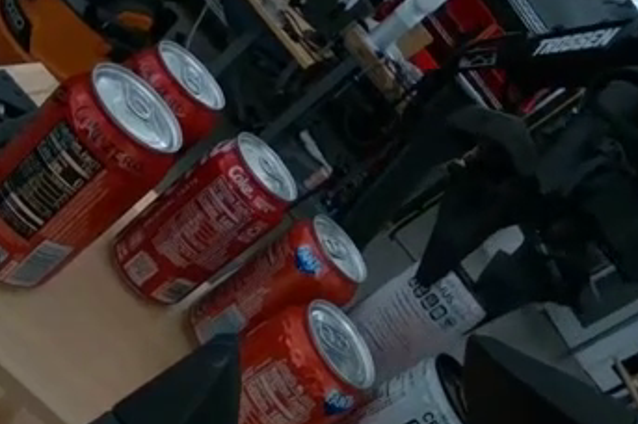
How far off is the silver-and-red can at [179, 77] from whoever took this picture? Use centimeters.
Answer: about 36.0 centimetres
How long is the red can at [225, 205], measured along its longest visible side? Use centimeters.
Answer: about 12.6 centimetres
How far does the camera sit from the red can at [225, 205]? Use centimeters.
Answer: about 36.6 centimetres
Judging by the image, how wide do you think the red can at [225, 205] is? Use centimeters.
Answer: about 6.0 centimetres
